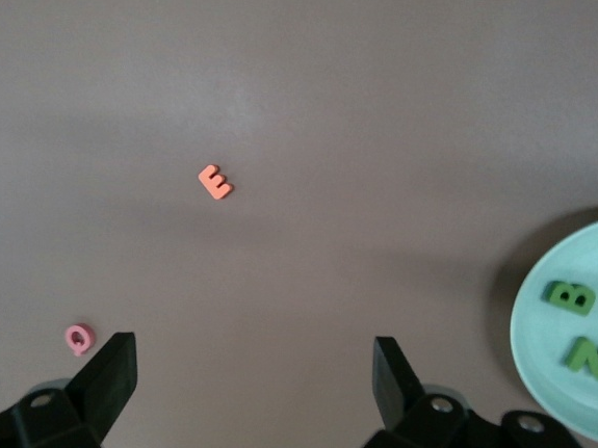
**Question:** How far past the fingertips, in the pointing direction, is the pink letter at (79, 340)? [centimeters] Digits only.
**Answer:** 29.7

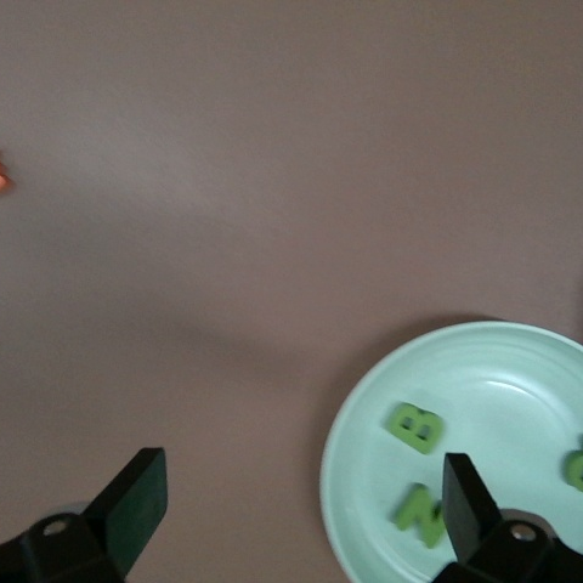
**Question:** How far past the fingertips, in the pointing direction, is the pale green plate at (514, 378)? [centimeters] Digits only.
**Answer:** 12.5

